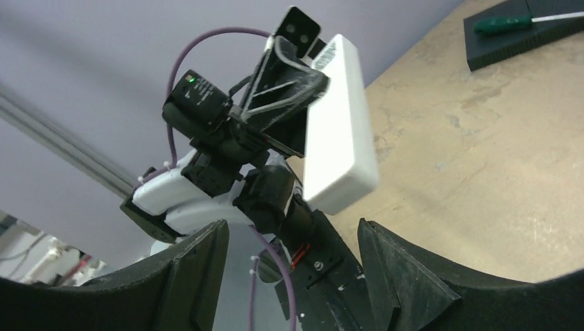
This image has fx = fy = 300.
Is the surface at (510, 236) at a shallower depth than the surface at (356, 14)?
Yes
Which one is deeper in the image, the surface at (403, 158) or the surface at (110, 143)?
The surface at (110, 143)
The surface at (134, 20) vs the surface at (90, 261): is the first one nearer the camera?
Yes
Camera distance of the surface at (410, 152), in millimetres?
492 mm
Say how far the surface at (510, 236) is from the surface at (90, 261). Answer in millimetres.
1426 mm
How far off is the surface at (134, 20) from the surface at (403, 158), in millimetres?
542 mm
